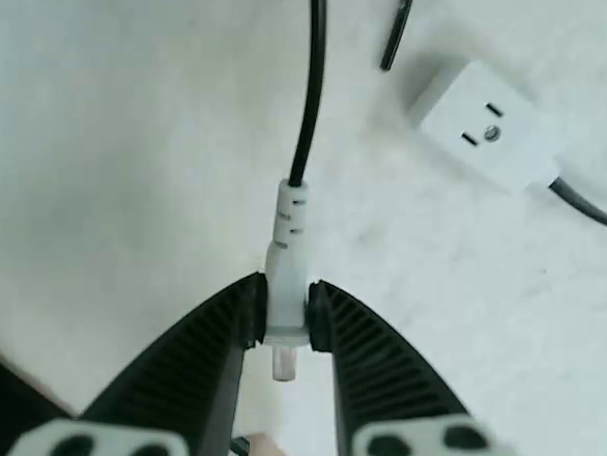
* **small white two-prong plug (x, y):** (286,286)
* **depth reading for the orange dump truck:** Not visible
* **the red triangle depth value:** Red triangle not visible
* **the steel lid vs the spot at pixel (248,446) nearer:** Steel lid not visible
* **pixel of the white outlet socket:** (491,125)
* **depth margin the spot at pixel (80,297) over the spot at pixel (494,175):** 4 cm
